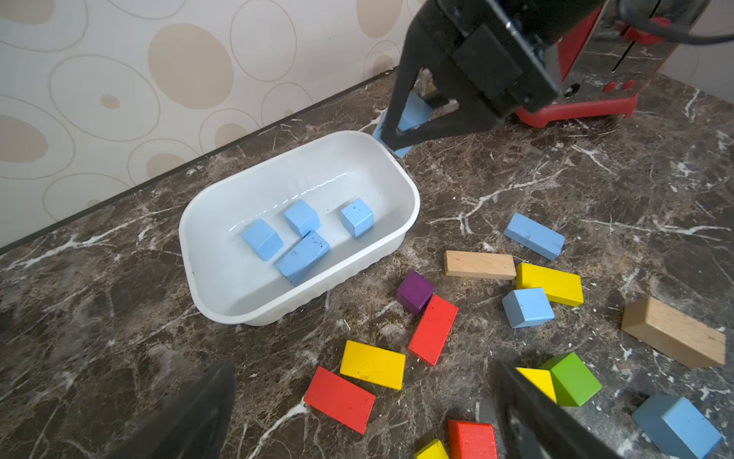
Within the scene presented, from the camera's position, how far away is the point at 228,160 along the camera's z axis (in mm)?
411

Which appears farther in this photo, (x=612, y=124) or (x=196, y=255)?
(x=612, y=124)

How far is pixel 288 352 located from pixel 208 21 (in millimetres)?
411

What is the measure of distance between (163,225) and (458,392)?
0.41m

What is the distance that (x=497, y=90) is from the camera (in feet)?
0.38

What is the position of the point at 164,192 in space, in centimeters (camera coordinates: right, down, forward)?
(-29.8, -5.0, 38.2)

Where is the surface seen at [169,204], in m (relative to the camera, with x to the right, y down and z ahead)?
(-0.281, -0.033, 0.371)

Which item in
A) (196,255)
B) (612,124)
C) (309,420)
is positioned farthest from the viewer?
(612,124)

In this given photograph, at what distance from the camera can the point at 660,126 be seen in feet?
1.34

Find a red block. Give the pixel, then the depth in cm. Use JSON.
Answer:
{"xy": [339, 399], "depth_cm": 23.3}

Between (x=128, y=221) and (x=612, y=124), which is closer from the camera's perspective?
(x=128, y=221)

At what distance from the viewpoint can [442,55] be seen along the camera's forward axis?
0.385 ft

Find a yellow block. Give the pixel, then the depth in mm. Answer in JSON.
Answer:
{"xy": [373, 364], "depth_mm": 246}

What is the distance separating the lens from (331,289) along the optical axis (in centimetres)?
30.0

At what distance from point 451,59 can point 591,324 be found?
11.91 inches

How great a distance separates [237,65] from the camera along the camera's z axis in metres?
0.40

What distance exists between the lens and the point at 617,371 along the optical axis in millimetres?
248

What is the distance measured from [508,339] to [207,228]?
358mm

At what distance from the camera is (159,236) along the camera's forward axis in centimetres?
34.4
